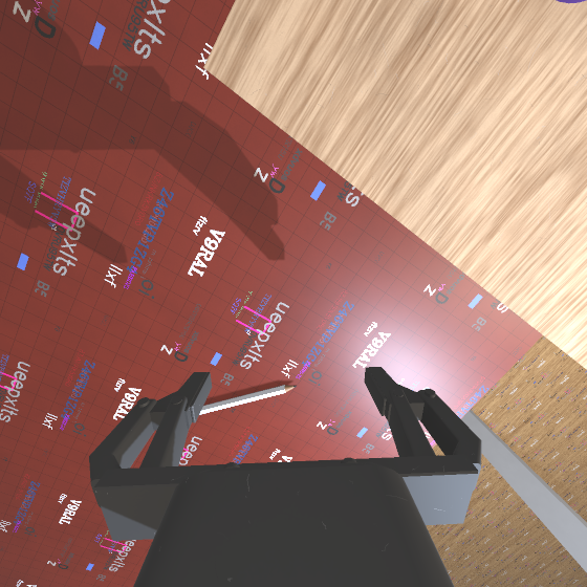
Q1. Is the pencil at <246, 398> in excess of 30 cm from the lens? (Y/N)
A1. N

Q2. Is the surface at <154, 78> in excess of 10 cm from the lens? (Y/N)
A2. Y

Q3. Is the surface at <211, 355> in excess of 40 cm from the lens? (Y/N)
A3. N

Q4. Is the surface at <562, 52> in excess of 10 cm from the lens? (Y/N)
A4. Y

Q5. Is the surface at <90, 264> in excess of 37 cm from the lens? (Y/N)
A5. N

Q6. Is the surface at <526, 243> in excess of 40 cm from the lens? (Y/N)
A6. N

